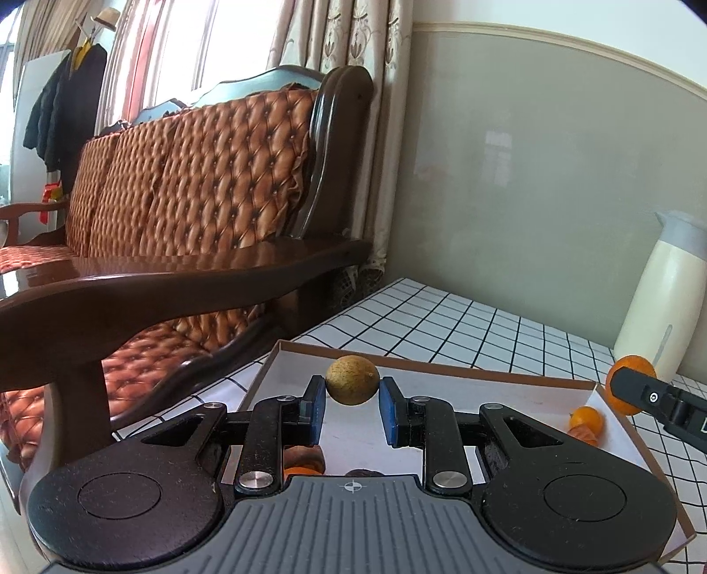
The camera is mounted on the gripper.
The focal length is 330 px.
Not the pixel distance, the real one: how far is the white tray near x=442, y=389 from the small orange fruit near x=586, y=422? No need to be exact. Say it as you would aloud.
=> fifteen centimetres
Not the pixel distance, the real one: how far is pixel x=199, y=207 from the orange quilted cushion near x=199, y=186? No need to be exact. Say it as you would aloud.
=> five centimetres
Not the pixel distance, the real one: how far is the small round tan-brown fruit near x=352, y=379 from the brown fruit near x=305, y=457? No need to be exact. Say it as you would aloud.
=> eight centimetres
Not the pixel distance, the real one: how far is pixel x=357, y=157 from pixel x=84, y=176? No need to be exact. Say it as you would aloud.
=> one hundred thirty-five centimetres
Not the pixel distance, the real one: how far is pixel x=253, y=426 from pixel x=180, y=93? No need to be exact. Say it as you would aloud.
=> one hundred fifty-two centimetres
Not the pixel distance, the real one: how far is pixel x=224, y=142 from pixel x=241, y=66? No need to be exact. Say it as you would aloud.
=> fifty-six centimetres
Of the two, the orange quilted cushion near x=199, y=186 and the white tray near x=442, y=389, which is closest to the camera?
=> the white tray
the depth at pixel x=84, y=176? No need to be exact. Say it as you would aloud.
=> one hundred four centimetres
